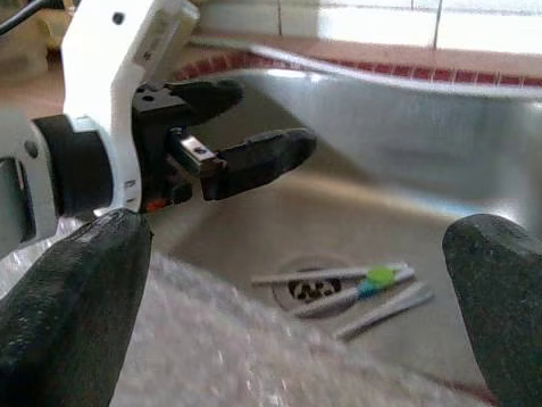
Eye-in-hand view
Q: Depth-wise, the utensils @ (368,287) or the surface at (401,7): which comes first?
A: The utensils @ (368,287) is closer to the camera.
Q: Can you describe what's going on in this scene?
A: A white and black robot arm with a dark gripper reaches over a metal kitchen sink. A few slender, light-coloured items, with green and teal parts among them, lie near the drain. A speckled countertop is in the foreground, and red trim and pale tiles run along the back.
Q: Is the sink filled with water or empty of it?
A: Empty of water
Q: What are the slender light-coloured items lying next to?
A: They are lying by the drain at the bottom of the sink, with some partly across it.
